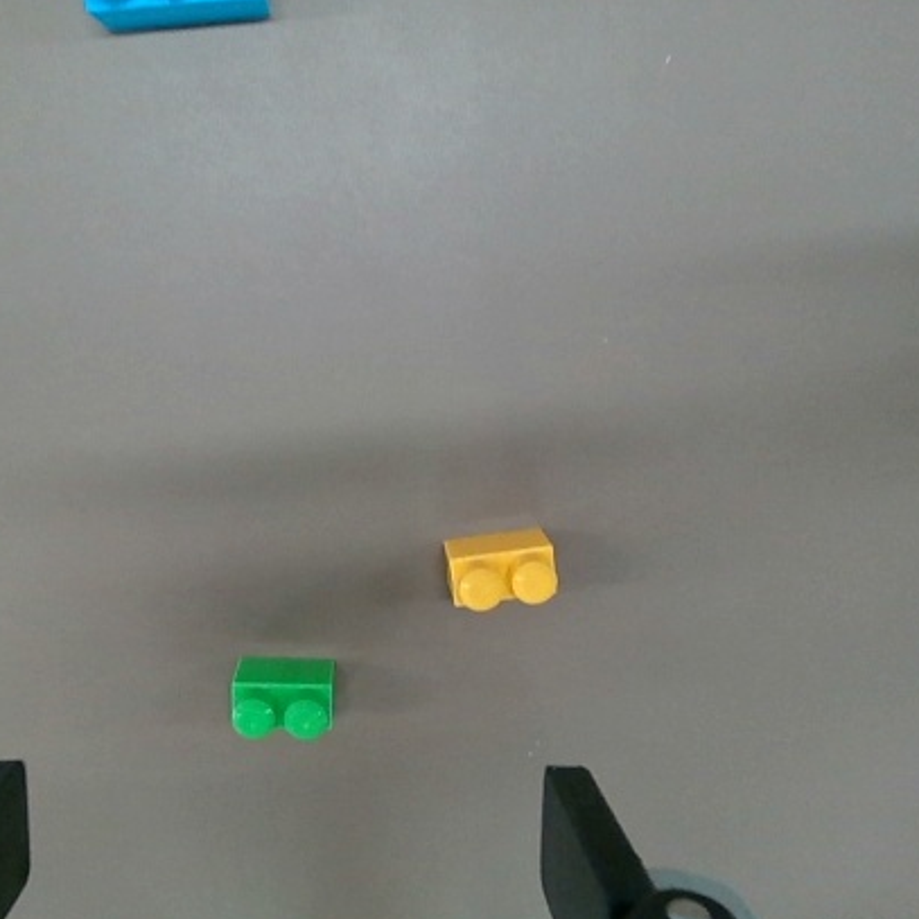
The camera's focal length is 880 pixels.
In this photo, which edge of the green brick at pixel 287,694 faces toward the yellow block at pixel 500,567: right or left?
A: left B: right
B
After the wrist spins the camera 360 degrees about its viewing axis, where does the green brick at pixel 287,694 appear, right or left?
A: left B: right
A
